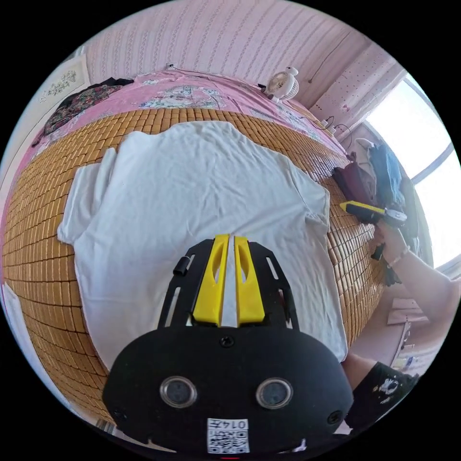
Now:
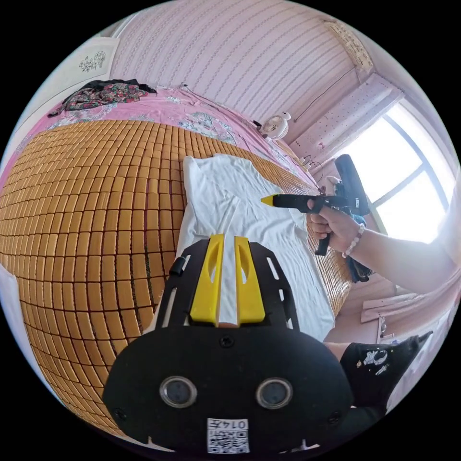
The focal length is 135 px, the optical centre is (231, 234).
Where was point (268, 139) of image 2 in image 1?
[276, 99]
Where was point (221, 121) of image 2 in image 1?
[206, 88]
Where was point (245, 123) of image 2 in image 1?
[244, 86]
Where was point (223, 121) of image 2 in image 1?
[210, 88]
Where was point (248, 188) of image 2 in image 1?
[217, 163]
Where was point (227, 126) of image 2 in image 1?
[213, 91]
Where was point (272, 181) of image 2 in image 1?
[273, 146]
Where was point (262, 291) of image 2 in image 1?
on the gripper
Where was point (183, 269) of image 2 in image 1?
on the gripper
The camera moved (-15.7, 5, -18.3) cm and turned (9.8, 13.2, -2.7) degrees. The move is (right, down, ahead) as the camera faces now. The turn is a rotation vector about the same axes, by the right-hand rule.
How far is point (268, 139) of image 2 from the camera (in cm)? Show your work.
In image 1: (276, 99)
Lens distortion: too large to triangulate
Estimated depth ≈ 107.2 cm
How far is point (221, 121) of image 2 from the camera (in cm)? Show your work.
In image 1: (206, 88)
Lens distortion: too large to triangulate
Estimated depth ≈ 77.1 cm
